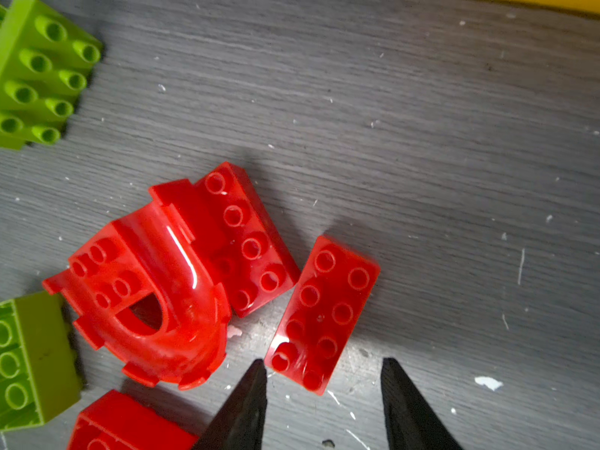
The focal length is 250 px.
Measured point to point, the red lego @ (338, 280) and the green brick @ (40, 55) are 172 mm apart.
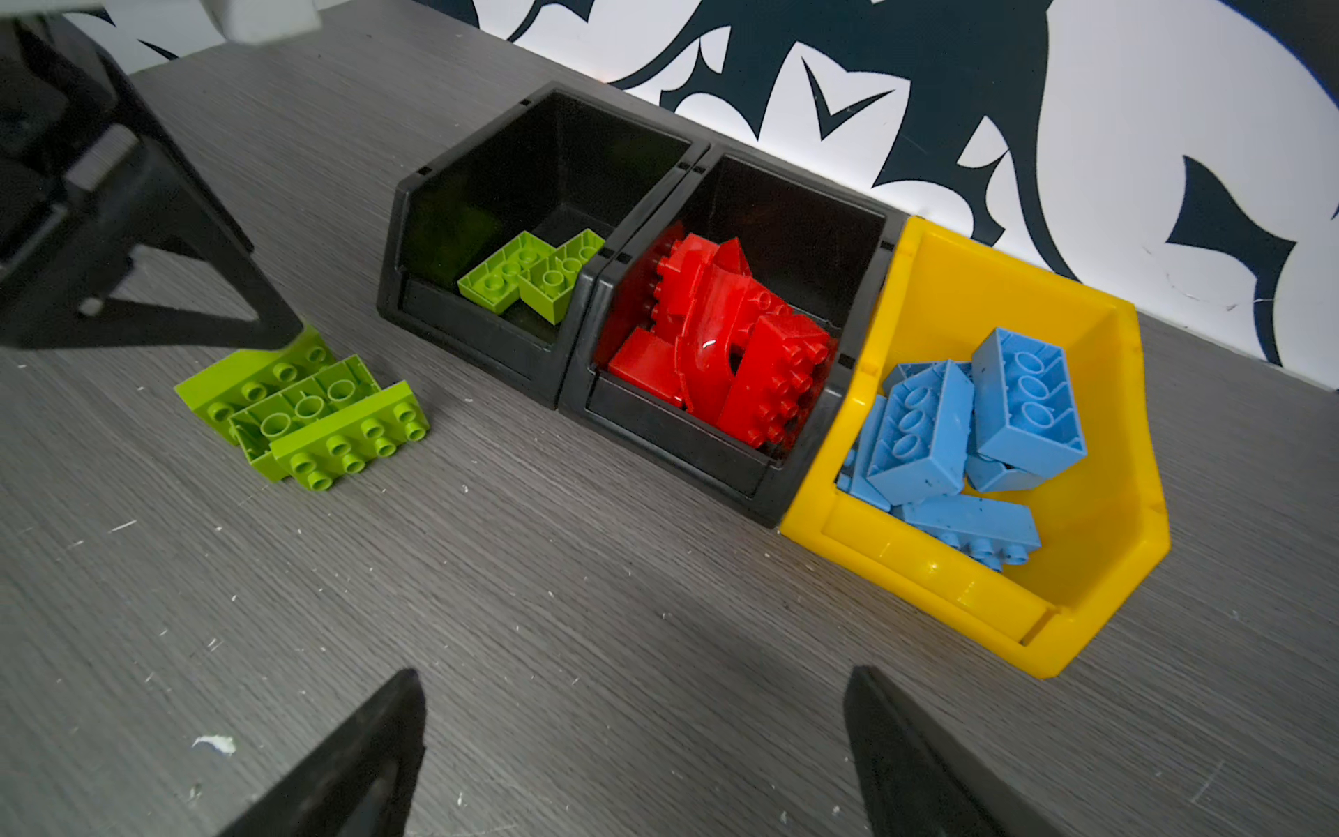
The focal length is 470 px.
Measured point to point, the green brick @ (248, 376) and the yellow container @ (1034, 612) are 364 mm apart.
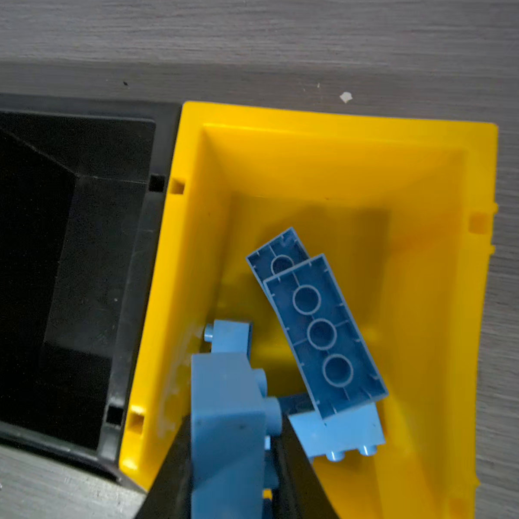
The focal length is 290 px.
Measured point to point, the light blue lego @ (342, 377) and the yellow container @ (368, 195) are 92 mm apart.
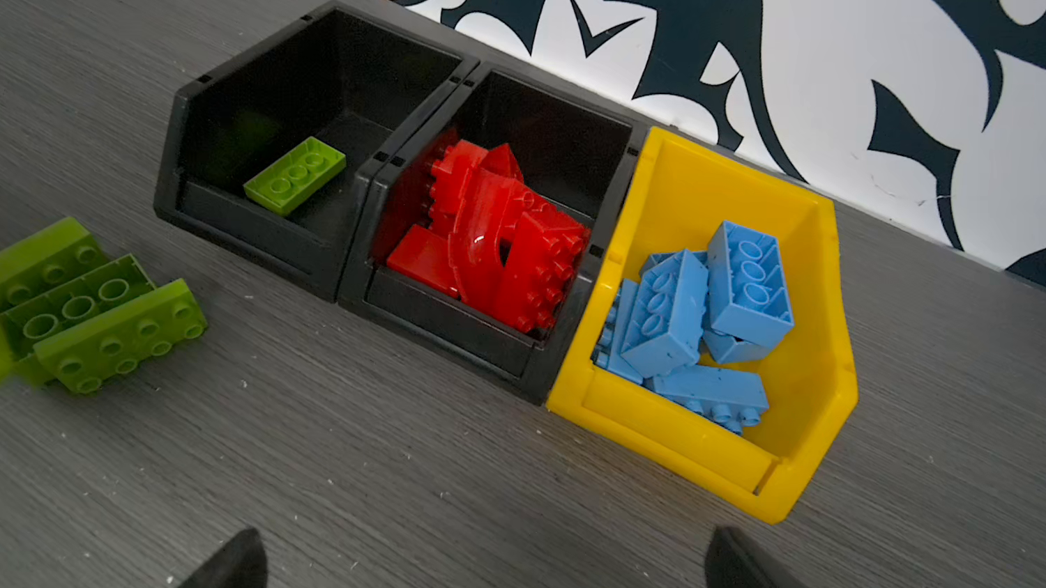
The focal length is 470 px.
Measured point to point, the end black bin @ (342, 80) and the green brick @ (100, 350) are 240 mm apart.
